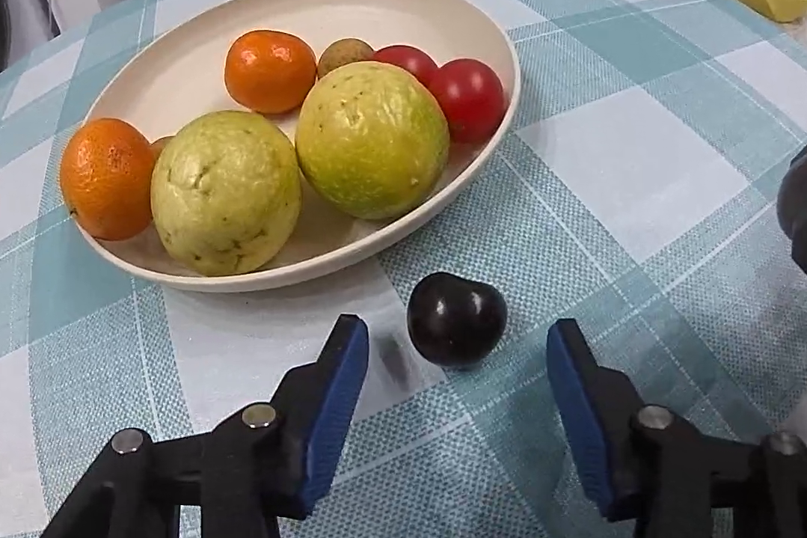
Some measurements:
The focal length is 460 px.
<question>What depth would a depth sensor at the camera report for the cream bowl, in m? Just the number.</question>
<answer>0.247</answer>
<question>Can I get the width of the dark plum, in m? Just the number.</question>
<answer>0.031</answer>
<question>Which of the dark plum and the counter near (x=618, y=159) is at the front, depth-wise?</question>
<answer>dark plum</answer>
